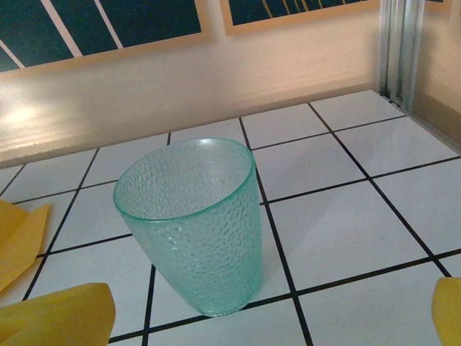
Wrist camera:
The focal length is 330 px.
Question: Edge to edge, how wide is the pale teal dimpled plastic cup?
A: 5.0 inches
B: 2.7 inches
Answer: B

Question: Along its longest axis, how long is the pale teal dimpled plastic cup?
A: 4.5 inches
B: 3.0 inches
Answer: A

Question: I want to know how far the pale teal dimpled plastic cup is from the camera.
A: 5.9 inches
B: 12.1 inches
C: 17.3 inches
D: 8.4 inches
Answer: A

